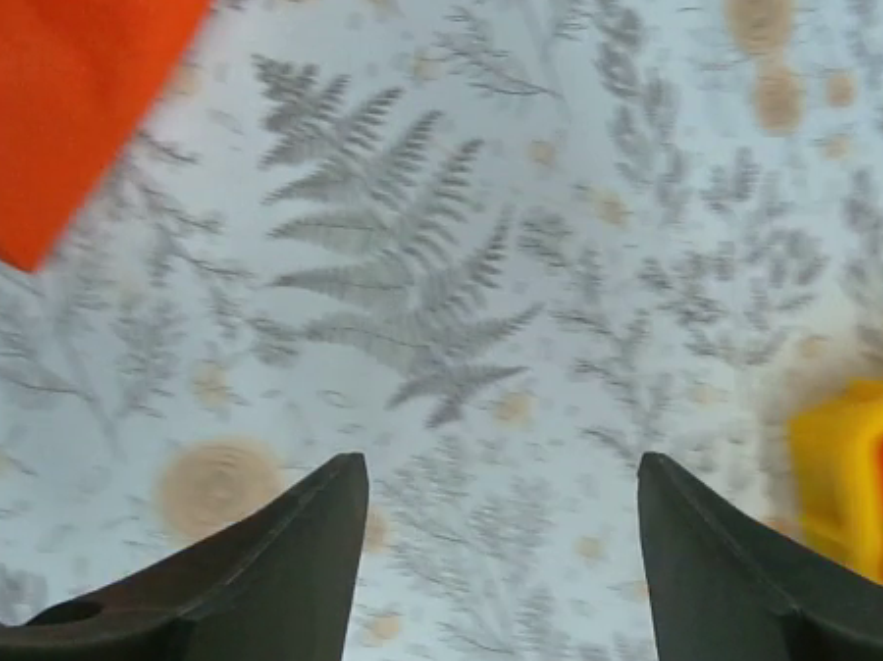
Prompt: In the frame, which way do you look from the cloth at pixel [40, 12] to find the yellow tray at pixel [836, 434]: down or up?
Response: down

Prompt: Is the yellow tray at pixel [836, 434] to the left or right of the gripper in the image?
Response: right

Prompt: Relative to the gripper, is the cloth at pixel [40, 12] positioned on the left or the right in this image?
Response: left

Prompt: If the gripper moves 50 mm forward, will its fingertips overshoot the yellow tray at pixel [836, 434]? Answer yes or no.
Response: No

